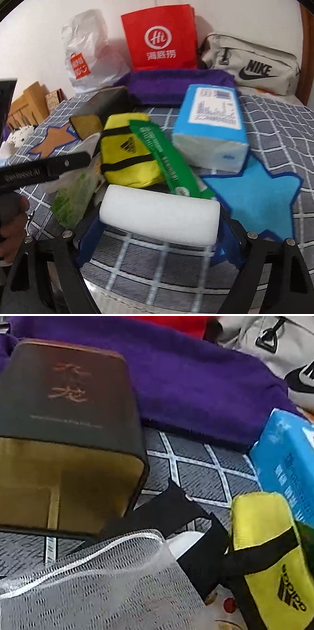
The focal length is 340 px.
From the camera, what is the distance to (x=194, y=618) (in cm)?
11.8

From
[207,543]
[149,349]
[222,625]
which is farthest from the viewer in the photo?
[149,349]

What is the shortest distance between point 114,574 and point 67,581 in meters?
0.020

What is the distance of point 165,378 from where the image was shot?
0.371 metres

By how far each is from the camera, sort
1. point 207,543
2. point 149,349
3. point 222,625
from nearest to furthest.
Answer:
point 222,625 → point 207,543 → point 149,349

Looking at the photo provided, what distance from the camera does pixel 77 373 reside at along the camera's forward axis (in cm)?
18.1

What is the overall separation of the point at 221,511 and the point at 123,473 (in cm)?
11.1

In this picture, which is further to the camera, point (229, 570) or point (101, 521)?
point (101, 521)

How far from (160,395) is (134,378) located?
3.50 inches

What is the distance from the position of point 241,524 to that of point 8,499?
0.107 meters

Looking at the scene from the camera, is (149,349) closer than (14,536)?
No

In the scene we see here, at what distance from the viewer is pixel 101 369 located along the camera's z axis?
0.195 metres

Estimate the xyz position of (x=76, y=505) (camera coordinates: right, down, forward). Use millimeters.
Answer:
(-38, 15, 158)

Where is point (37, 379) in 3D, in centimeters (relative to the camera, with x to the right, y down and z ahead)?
(-5.9, -5.1, 16.3)

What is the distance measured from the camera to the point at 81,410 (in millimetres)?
151

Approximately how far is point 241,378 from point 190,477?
0.857 ft

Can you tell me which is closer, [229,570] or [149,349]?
[229,570]

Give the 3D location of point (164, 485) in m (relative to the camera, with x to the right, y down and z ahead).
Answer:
(0.005, 0.008, 0.234)

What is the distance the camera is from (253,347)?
464 millimetres

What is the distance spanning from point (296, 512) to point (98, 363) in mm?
168

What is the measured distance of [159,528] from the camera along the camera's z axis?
0.526 ft

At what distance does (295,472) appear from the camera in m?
0.238

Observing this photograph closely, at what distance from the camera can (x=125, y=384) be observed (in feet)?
0.628
